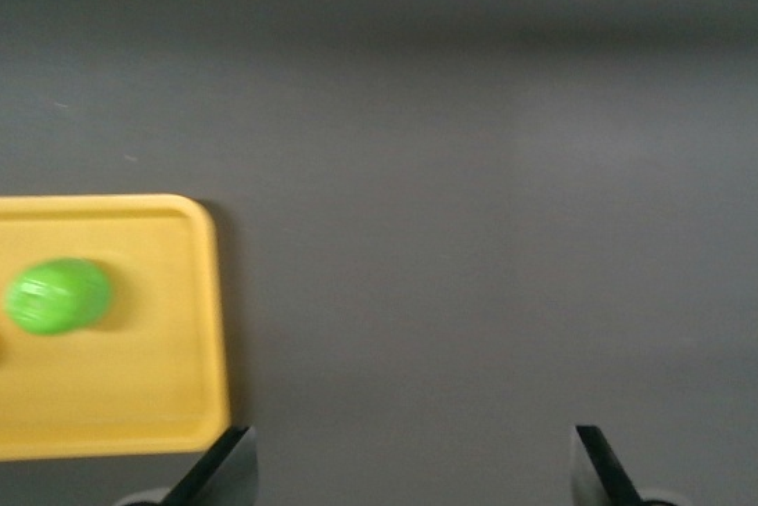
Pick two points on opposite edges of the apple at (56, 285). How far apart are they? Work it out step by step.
Physical size ≈ 7.0 cm
Opposite edges: (52, 260), (64, 332)
Apparent size = √((64 - 52)² + (332 - 260)²) = 73 px
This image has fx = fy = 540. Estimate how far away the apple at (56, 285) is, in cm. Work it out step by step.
Depth = focal length × physical size / apparent size = 540 × 7.0 / 73 = 51.8 cm
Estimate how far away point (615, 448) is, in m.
0.618
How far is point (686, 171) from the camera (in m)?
0.579
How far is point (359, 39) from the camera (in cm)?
53.7
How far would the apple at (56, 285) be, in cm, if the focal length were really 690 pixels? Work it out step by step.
Depth = focal length × physical size / apparent size = 690 × 7.0 / 73 = 66.2 cm
